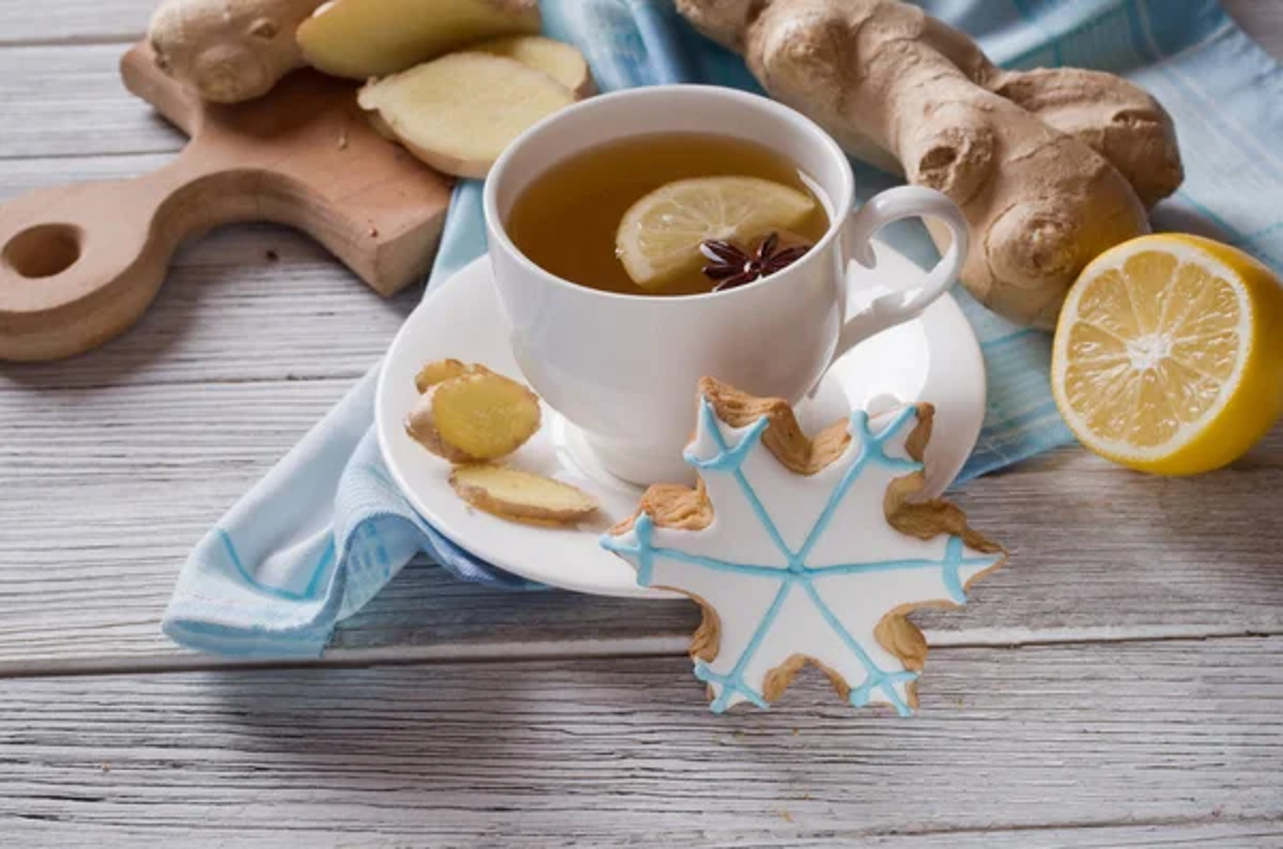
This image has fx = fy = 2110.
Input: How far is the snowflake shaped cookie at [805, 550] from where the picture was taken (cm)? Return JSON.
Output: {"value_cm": 46.3}
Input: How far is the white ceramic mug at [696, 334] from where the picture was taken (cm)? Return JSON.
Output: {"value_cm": 47.5}
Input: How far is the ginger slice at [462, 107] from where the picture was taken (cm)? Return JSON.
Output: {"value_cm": 63.4}
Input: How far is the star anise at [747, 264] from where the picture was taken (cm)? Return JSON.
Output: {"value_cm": 50.7}
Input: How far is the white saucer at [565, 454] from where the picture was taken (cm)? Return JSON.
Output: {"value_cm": 52.6}
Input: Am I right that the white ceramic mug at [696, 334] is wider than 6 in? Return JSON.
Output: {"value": false}
